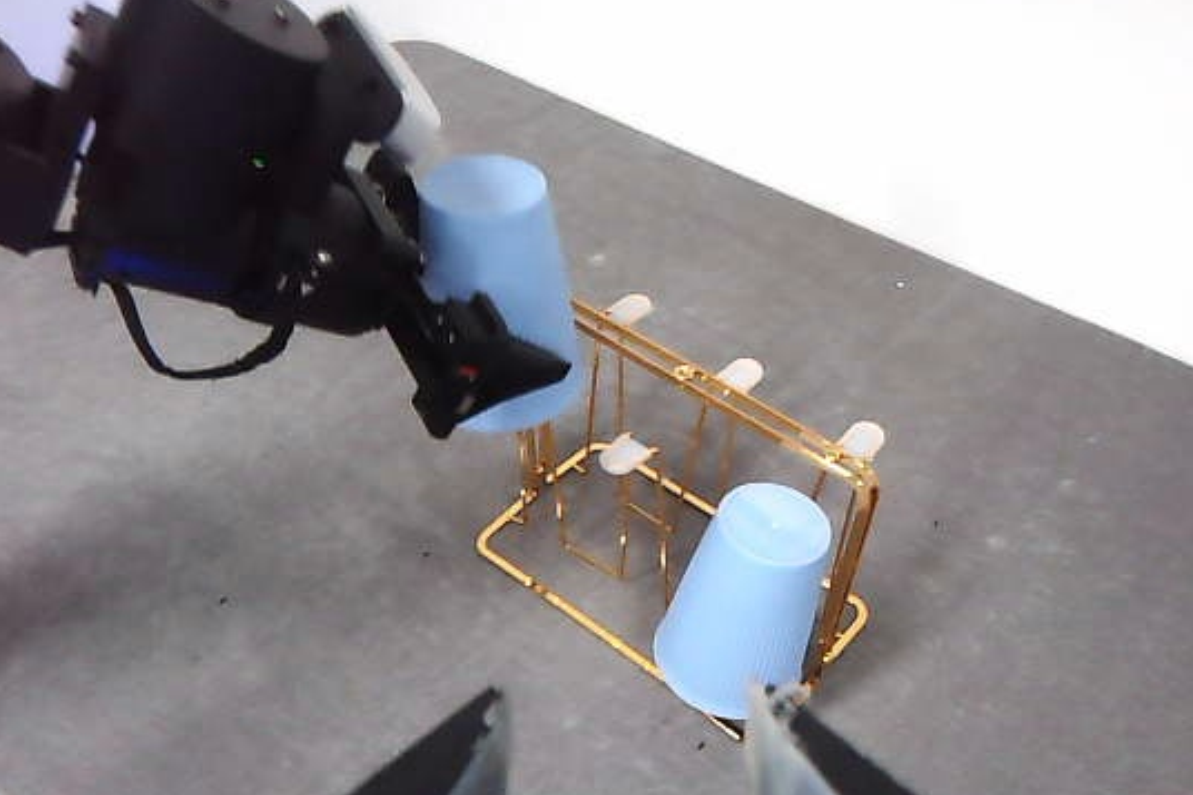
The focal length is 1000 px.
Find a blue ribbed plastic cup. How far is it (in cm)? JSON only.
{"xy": [735, 631], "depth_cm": 48.3}
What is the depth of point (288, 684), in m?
0.564
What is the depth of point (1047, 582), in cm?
64.5
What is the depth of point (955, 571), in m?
0.647
